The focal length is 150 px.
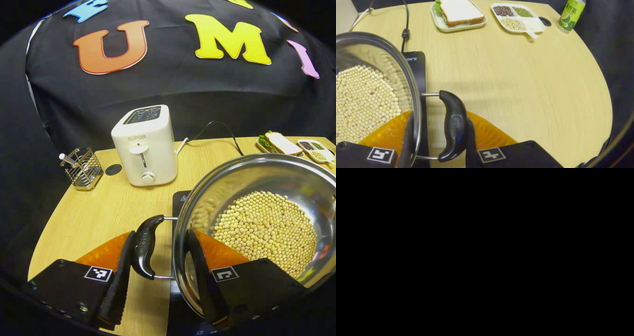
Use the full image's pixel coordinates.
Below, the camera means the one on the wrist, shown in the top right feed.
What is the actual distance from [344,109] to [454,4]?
40.0cm

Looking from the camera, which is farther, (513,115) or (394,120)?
(513,115)

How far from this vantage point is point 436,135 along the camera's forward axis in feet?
0.727

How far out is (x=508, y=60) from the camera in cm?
33.4

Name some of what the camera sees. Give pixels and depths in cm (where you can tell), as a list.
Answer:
- pot [345, 51]: 13.7 cm
- green bottle [571, 9]
- cooktop [417, 72]
- sandwich plate [459, 11]: 33.3 cm

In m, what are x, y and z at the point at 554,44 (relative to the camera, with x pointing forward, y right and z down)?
(0.398, 0.230, -0.122)

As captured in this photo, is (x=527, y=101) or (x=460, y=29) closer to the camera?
(x=527, y=101)

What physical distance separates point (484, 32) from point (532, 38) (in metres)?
0.151

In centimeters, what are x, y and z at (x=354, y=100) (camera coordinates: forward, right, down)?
(14.7, -18.7, 4.1)

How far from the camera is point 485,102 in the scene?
0.896 feet

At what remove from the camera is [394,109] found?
0.164 m

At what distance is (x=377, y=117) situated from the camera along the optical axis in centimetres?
15.1

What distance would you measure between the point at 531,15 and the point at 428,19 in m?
0.354

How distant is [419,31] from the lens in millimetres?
323

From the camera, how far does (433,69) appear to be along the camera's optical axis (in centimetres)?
28.2

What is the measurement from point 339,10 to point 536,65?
0.573 m

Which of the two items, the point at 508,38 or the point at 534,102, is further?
the point at 508,38

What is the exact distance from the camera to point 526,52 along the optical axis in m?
0.359
